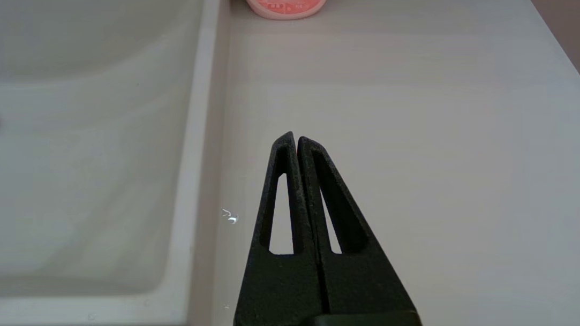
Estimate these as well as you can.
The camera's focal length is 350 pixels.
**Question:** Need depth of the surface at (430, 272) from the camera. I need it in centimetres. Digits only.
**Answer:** 26.2

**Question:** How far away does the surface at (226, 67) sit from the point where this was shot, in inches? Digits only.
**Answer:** 13.6

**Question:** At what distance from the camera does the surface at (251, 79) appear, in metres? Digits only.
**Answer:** 0.351

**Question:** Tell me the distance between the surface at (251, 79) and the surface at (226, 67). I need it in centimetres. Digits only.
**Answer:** 2.8

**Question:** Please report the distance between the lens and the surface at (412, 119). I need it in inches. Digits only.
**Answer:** 13.1

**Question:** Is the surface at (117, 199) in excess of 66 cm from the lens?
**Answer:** no

